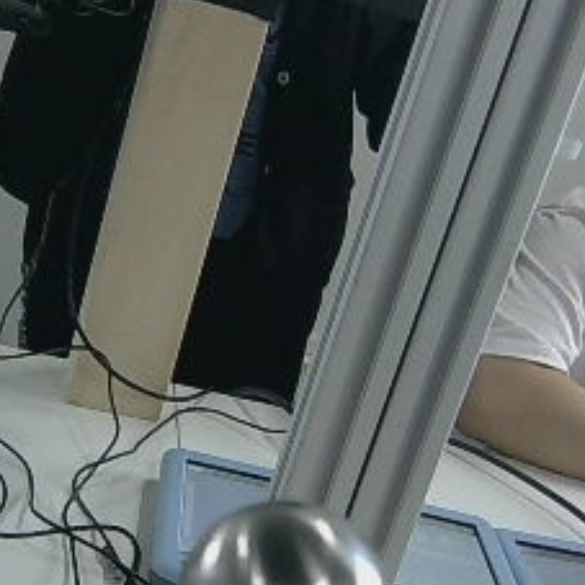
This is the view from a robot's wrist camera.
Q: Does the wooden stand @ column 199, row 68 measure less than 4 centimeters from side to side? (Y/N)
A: N
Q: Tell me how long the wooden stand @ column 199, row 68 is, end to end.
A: Around 35.1 centimeters, longest side.
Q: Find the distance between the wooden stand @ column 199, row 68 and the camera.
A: Close to 106.1 centimeters.
